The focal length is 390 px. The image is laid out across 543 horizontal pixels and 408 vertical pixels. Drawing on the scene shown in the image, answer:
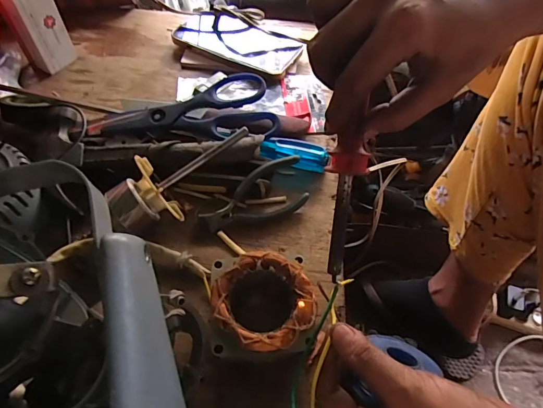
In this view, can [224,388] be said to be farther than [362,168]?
Yes

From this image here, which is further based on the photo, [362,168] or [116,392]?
[362,168]

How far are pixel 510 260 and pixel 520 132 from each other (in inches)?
7.07

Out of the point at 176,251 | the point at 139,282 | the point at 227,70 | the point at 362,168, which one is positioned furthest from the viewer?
the point at 227,70

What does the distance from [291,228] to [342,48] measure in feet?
0.593

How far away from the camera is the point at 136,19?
550mm

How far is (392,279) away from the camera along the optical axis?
25.32 inches

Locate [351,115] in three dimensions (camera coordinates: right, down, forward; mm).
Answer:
(50, -55, 242)

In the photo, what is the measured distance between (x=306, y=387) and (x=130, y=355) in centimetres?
15.5

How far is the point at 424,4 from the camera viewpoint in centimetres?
20.0

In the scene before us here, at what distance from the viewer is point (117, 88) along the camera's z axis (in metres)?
0.463

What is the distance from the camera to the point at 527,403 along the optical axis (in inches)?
23.22

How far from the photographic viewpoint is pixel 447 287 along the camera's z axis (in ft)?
1.689

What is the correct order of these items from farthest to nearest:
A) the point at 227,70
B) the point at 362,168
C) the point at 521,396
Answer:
the point at 521,396 > the point at 227,70 > the point at 362,168

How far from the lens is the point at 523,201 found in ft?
1.316

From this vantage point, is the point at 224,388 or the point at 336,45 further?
the point at 224,388

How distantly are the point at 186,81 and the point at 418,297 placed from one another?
0.467 meters

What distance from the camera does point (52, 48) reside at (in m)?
0.456

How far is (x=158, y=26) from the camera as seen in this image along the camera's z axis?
21.38 inches

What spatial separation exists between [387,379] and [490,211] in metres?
0.284

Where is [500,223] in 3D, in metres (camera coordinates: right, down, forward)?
(0.256, 0.022, 0.432)

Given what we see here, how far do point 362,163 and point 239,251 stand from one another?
5.64 inches

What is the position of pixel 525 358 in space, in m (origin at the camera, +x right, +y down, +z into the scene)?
(0.410, 0.250, 0.623)
